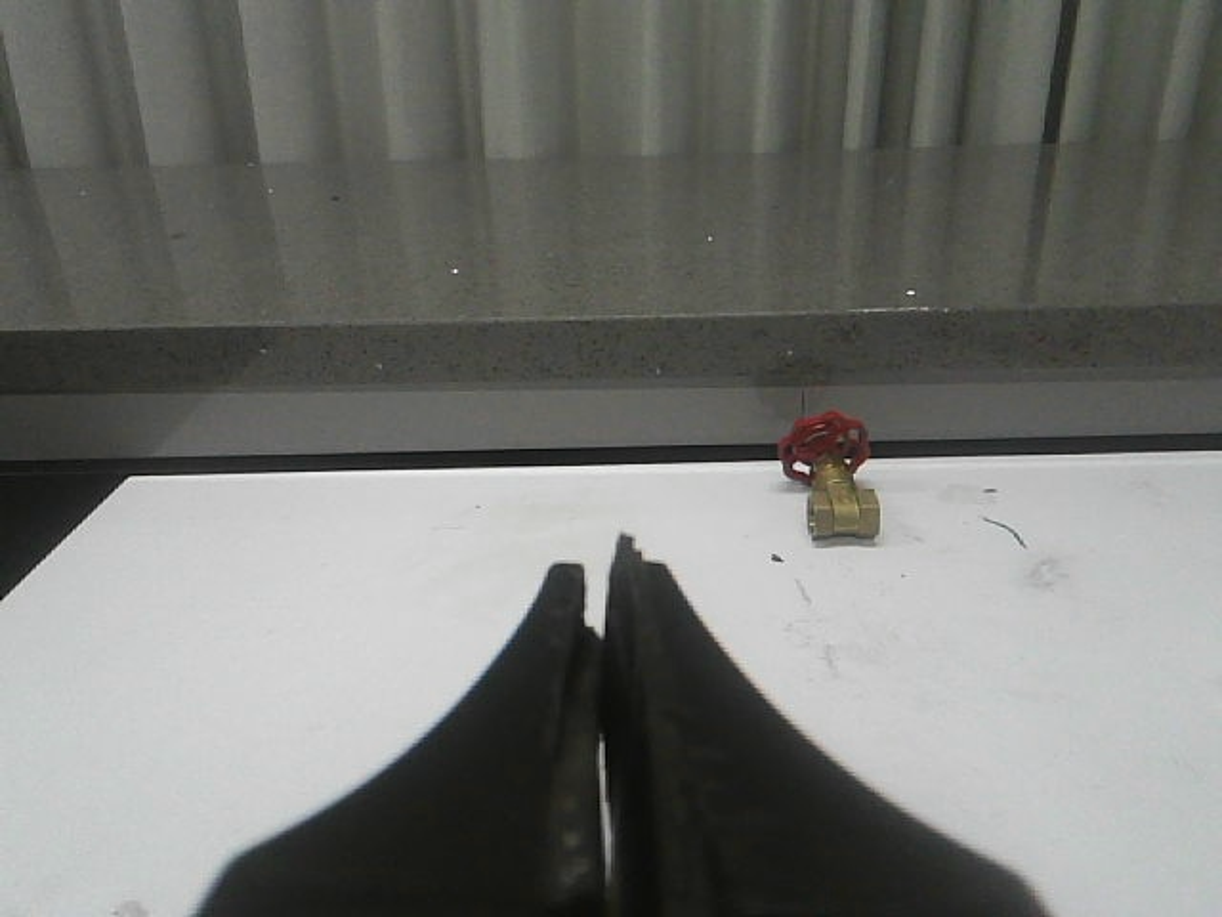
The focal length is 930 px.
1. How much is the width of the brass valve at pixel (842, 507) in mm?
Approx. 33 millimeters.
